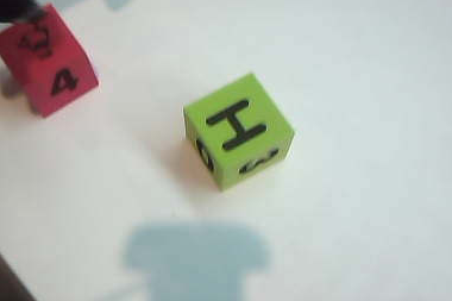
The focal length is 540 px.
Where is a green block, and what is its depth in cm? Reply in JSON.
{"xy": [239, 133], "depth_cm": 33.3}
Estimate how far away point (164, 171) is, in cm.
38.0
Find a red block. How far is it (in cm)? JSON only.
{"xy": [41, 51], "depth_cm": 36.8}
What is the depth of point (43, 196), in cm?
38.2
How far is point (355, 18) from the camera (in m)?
0.412
